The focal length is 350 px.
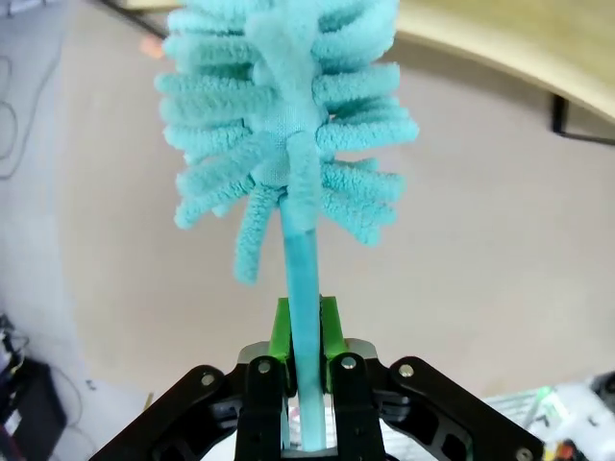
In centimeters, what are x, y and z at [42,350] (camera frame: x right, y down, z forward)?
(-138.5, 59.4, 136.1)

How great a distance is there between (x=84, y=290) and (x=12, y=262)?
141.0 centimetres

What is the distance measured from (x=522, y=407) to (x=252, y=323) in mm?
745

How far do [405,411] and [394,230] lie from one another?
26.8 centimetres

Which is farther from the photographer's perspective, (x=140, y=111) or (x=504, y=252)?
(x=504, y=252)

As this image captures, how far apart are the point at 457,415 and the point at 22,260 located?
5.735ft

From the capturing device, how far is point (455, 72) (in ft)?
0.996

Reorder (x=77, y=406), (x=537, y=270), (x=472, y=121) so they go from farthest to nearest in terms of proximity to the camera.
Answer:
(x=77, y=406)
(x=537, y=270)
(x=472, y=121)

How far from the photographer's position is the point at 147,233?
13.05 inches

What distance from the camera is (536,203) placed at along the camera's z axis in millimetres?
357

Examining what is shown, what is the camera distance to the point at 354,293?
372mm

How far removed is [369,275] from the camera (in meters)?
0.367

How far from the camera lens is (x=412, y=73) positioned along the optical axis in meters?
0.302

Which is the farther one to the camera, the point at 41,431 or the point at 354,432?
the point at 41,431

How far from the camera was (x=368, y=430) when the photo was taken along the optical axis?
0.078 meters

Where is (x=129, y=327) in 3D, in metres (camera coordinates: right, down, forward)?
(-0.213, 0.109, 0.365)

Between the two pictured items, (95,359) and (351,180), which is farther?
(95,359)

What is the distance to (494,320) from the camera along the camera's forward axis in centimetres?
40.5

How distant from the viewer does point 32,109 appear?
3.103 feet

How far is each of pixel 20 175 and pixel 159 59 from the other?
1299 millimetres

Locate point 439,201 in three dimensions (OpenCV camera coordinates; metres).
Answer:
(0.136, -0.036, 0.346)

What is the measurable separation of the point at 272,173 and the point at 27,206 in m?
1.547

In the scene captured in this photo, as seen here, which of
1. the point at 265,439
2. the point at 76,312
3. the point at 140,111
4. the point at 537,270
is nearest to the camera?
the point at 265,439
